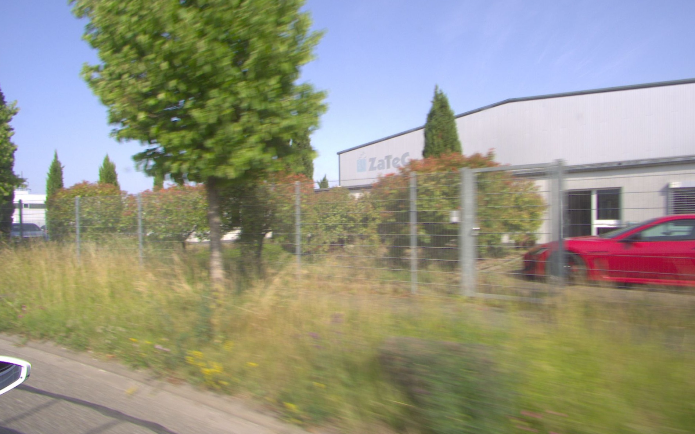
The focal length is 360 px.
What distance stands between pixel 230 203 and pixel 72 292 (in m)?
3.42

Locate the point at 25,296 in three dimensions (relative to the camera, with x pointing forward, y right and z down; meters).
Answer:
(5.74, -5.12, 1.22)

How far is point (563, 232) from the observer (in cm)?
512

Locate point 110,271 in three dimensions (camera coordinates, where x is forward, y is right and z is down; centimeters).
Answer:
(613, -403, 89)

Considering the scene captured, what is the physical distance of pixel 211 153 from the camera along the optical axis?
3764 millimetres

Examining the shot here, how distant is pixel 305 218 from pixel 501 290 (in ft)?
15.0

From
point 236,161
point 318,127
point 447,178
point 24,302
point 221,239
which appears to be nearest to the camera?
point 236,161

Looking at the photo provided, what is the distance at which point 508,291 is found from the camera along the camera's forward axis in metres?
6.42

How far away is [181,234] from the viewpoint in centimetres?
987

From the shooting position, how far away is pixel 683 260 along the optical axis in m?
6.07

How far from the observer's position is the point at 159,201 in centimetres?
1013

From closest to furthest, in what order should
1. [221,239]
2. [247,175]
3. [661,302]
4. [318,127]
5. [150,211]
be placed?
[318,127], [247,175], [221,239], [661,302], [150,211]

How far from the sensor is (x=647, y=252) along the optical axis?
6.37 metres

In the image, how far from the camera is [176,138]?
3770mm

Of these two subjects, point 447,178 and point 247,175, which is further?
point 447,178

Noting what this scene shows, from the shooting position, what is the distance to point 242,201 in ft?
26.8

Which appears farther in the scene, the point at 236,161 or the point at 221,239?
the point at 221,239

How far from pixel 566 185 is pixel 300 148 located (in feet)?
12.5

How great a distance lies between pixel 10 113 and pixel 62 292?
5795 mm

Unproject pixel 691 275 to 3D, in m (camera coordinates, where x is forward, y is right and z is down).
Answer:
(6.04, 5.81, 0.96)

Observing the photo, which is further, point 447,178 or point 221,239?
point 447,178

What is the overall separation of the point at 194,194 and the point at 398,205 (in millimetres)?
6024

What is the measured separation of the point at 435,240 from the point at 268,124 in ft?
17.0
